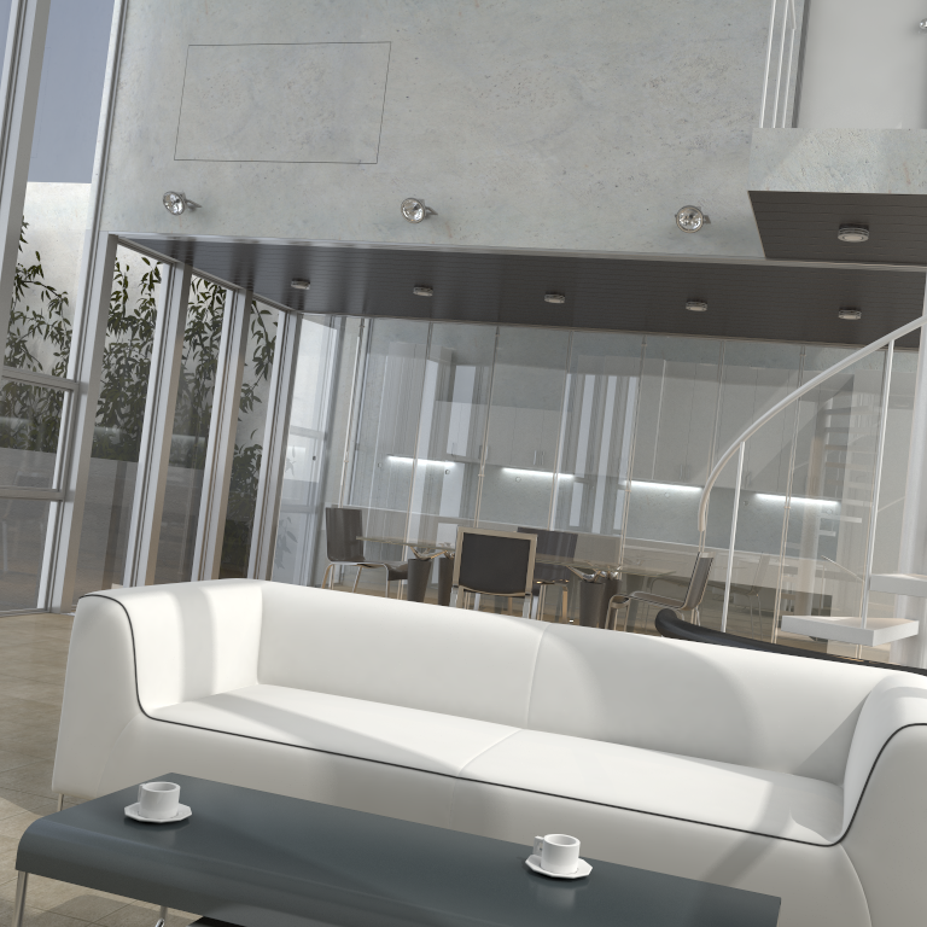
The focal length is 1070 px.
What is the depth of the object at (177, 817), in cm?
221.0
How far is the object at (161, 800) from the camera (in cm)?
221.8
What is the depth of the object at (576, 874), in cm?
215.2
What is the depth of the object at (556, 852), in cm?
215.9
